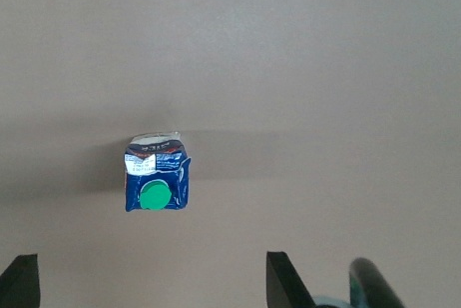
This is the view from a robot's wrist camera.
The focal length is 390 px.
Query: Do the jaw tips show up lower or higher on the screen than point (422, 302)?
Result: higher
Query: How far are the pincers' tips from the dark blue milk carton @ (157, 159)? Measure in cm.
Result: 25.4 cm
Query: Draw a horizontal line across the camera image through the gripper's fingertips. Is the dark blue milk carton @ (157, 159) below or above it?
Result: above
